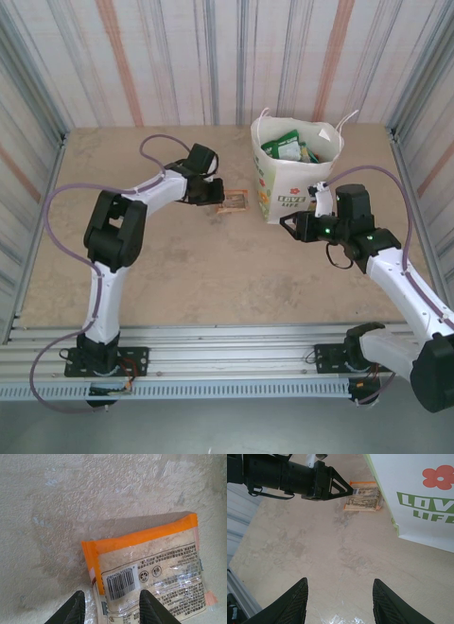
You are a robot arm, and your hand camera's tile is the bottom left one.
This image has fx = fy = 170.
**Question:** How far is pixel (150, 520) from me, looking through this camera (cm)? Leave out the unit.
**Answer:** 12.3

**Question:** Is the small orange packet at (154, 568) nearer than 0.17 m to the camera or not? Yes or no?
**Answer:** yes

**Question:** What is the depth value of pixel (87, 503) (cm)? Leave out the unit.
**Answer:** 10.7

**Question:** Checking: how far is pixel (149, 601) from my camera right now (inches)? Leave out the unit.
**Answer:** 3.1

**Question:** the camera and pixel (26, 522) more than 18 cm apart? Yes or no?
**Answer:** no

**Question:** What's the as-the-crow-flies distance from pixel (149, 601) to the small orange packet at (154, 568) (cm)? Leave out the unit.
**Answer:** 3.5

